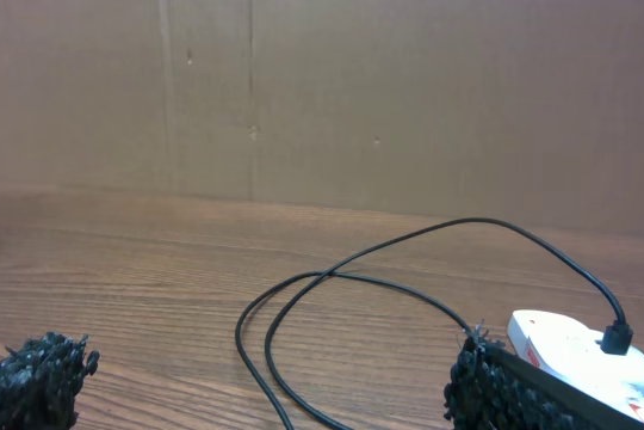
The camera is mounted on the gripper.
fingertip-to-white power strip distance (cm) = 29.4
